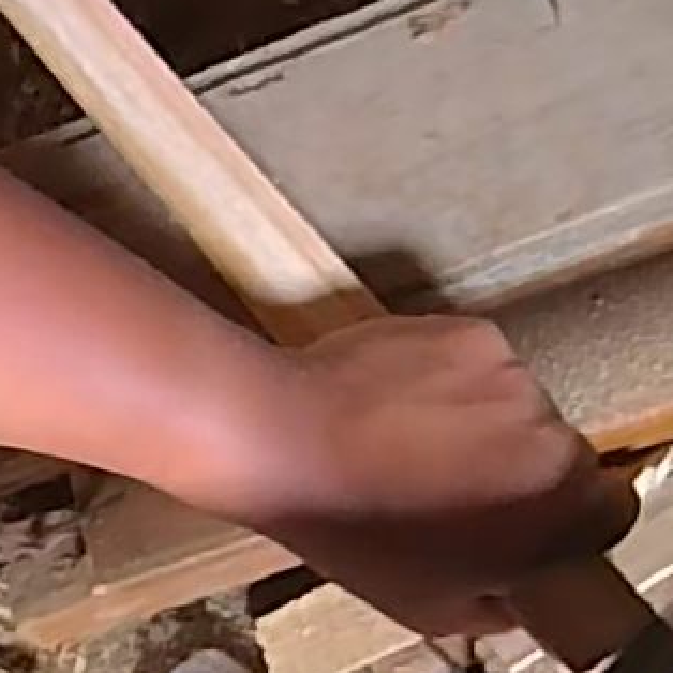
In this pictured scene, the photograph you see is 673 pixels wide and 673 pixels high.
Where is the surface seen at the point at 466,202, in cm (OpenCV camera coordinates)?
(4.9, -5.1, 46.7)

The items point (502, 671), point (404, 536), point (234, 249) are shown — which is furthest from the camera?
point (502, 671)

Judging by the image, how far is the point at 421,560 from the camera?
39.8 centimetres

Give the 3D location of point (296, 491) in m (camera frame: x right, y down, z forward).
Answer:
(-0.013, 0.050, 0.384)

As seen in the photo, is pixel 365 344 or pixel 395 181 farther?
pixel 395 181

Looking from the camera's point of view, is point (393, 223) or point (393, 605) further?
point (393, 223)

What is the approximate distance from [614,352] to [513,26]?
145 mm

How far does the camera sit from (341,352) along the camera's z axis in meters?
0.41

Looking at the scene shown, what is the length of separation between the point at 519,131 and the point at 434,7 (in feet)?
0.21

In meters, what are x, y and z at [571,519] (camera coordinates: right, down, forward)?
(0.075, 0.059, 0.394)

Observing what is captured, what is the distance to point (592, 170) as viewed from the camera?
1.539 ft

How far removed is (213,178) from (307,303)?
0.06 meters

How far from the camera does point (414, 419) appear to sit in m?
0.39

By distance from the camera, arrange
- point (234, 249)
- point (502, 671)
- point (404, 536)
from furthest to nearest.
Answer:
point (502, 671)
point (234, 249)
point (404, 536)

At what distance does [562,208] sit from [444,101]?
0.207 feet

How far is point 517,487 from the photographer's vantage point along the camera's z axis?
1.271 ft

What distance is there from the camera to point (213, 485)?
37.2cm

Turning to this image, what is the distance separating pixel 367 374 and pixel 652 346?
0.17 meters

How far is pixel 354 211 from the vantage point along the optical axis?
0.47 metres

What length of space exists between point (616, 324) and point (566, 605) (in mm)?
159

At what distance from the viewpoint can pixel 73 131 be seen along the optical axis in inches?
19.61

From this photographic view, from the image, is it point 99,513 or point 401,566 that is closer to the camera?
point 401,566

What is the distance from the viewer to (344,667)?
54.1 centimetres
